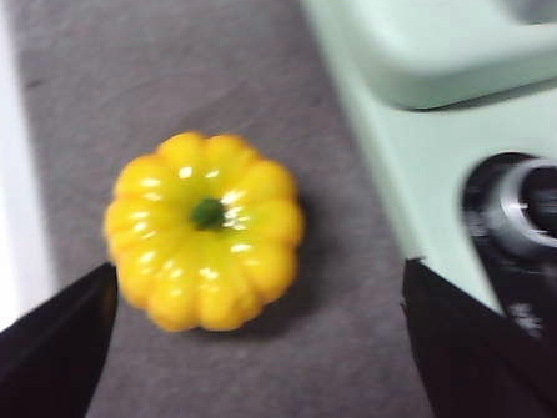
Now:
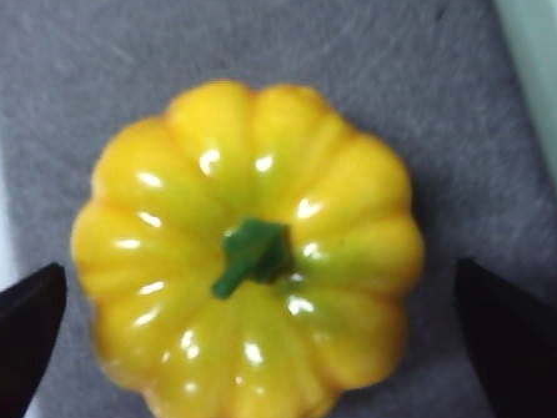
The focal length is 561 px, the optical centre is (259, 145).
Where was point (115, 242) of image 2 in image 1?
[132, 215]
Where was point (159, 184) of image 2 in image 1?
[154, 183]
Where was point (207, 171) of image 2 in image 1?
[181, 176]
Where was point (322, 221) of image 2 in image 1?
[244, 200]
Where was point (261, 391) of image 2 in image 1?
[215, 289]
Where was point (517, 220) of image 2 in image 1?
[367, 219]
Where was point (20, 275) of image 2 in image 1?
[53, 269]
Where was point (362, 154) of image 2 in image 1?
[264, 166]
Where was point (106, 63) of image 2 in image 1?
[110, 134]
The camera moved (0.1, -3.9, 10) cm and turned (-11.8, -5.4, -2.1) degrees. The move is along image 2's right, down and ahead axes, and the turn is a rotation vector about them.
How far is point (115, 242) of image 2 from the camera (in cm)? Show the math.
Same point in image 1: (132, 215)
Lens distortion: small
With the camera's turn undone = (132, 215) rotated by (11.8, 5.4, 2.1) degrees = (187, 95)
Disparity in y = 95 - 242 = -147 px
Pixels from centre = 95 - 145 = -50 px
Depth = (focal length · move down - pixels from centre · move ahead) / disparity = (561 · (-3.9) - (-50) · 10) / (-147) = (-2187.9 - (-500)) / (-147) = -1687.9 / (-147) = 11.5 cm
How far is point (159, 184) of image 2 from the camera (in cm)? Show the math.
Same point in image 1: (154, 183)
Lens distortion: small
With the camera's turn undone = (154, 183) rotated by (11.8, 5.4, 2.1) degrees = (208, 64)
Disparity in y = 64 - 184 = -120 px
Pixels from centre = 64 - 145 = -81 px
Depth = (focal length · move down - pixels from centre · move ahead) / disparity = (561 · (-3.9) - (-81) · 10) / (-120) = (-2187.9 - (-810)) / (-120) = -1377.9 / (-120) = 11.5 cm
